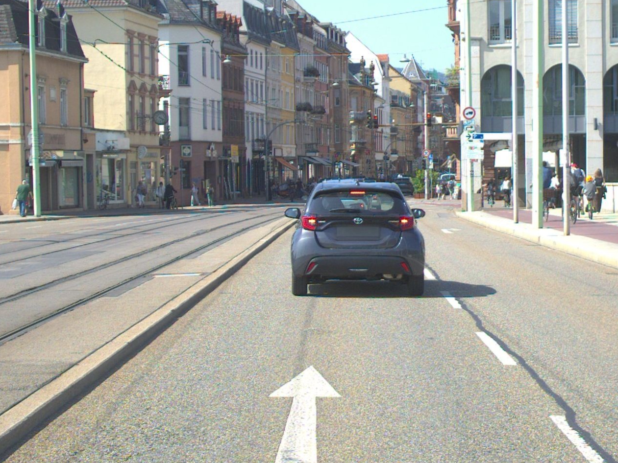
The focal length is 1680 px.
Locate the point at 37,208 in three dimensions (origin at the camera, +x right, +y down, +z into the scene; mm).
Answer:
(-12602, -1068, 78166)

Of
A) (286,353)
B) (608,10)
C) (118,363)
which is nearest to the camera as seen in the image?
(118,363)

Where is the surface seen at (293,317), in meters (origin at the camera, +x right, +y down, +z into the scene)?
(-0.16, 0.93, 18.35)

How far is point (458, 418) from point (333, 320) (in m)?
7.54

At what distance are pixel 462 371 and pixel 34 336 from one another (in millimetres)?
4283

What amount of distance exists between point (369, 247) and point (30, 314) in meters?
4.71

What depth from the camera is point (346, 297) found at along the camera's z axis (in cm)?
2160

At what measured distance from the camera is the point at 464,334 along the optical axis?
16552 millimetres

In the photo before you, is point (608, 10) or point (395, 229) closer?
point (395, 229)

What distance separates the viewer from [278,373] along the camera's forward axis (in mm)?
13197

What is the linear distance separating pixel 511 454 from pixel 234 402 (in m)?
2.63

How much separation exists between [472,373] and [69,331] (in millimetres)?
4466

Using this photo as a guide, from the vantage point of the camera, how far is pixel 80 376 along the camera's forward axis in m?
12.2

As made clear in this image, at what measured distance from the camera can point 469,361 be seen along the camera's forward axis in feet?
46.4

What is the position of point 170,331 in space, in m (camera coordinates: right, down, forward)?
(-1.38, 0.98, 16.73)

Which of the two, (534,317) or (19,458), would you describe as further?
(534,317)

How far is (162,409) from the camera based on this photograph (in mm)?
11136

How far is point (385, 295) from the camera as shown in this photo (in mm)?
22020

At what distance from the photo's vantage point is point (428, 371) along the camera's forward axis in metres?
13.5

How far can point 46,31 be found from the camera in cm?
7741

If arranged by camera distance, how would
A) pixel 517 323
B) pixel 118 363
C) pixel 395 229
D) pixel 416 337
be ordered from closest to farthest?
pixel 118 363
pixel 416 337
pixel 517 323
pixel 395 229

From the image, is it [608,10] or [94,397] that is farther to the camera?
[608,10]

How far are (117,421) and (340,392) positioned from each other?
213 centimetres
